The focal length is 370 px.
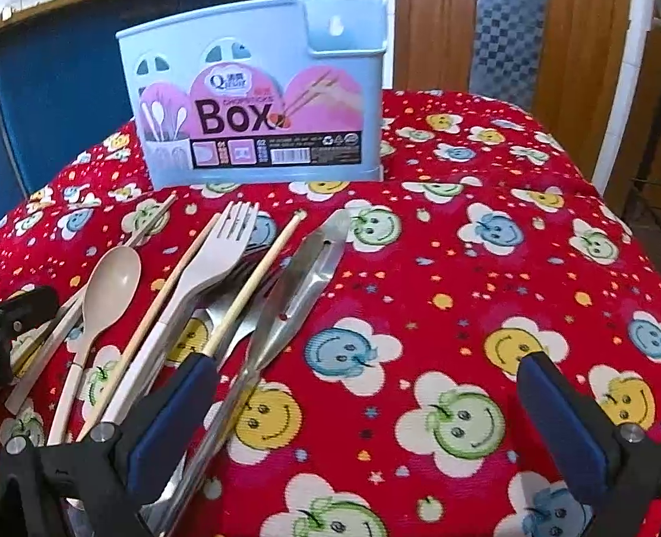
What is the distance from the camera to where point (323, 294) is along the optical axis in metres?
0.177

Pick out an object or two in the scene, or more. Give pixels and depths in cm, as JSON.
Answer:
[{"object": "smooth beige spoon", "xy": [112, 279], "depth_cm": 17.9}, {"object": "cream fork", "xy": [222, 249], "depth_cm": 17.7}, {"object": "pale blue plastic box", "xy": [261, 95], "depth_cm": 20.8}]

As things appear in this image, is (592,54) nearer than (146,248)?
No

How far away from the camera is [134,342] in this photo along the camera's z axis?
151 mm

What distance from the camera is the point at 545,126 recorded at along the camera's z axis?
113.0 cm

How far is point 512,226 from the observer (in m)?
0.200

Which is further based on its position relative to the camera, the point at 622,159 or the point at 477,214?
the point at 622,159

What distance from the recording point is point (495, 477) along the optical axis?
0.330 ft

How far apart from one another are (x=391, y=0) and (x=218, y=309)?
4.570ft

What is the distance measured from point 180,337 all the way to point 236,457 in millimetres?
66

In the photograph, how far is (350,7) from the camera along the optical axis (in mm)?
214

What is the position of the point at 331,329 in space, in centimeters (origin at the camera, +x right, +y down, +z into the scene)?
(0.0, 2.7, 15.9)

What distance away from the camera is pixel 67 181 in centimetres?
32.9

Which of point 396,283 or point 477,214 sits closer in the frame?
point 396,283

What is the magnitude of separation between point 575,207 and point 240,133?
236mm

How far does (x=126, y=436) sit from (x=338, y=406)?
80mm

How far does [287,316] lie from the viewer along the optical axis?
0.164 m

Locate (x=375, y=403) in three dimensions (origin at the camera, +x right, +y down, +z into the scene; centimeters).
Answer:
(1.6, 5.0, 12.8)
